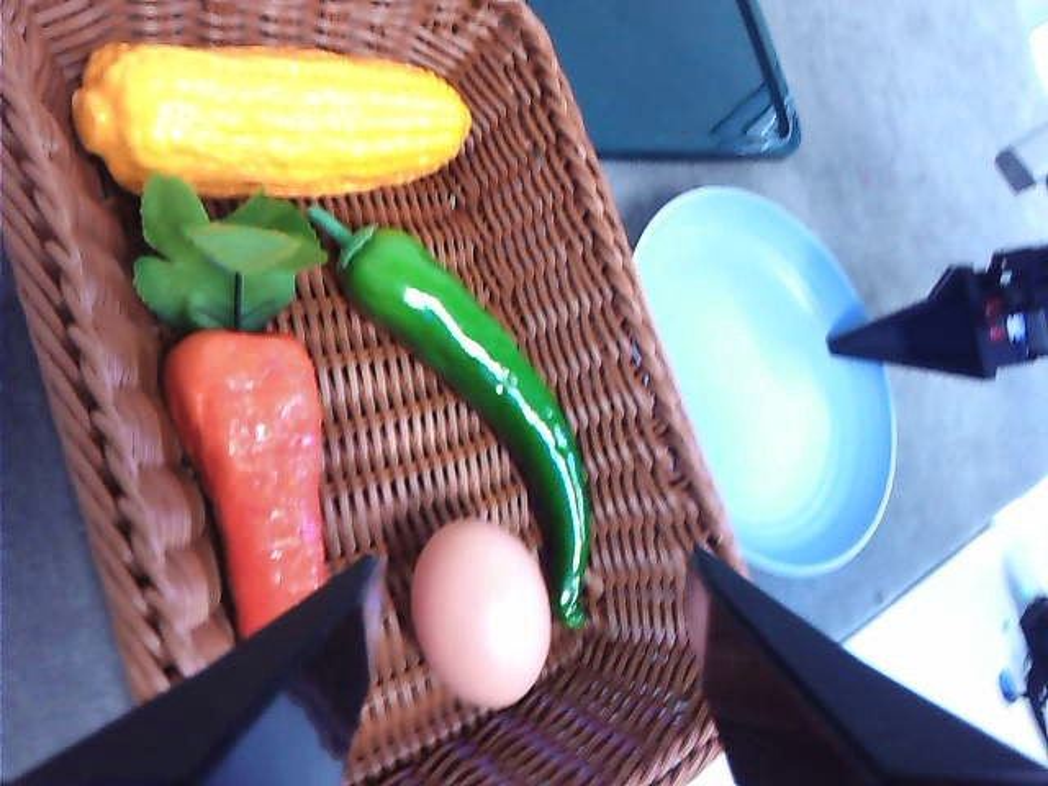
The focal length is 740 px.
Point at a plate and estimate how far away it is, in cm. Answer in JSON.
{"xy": [747, 295], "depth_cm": 43.0}
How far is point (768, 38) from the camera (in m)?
0.504
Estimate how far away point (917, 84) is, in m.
0.647
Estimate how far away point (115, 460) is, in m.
0.173
